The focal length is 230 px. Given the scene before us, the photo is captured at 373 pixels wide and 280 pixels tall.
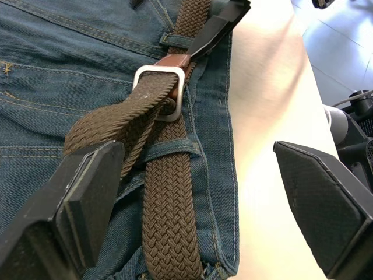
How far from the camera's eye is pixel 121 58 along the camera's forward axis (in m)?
0.187

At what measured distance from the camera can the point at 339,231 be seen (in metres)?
0.063

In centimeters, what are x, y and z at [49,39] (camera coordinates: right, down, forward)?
(-10.5, -7.8, 17.5)

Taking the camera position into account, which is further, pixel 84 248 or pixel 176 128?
pixel 176 128

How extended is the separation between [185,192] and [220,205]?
31mm

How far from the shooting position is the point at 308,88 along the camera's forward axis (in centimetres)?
30.8

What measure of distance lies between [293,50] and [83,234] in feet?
1.199

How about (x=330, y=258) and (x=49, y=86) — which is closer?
(x=330, y=258)

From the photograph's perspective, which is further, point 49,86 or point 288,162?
point 49,86

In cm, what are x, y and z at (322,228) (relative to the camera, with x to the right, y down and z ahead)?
(4.2, 2.7, 7.0)

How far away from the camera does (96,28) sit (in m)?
0.199

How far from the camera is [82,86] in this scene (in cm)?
16.6

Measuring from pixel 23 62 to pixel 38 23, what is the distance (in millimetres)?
43

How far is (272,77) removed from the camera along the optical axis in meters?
0.302

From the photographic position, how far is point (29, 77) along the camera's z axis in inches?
6.28

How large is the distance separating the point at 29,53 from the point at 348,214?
0.207m

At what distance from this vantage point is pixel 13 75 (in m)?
0.157
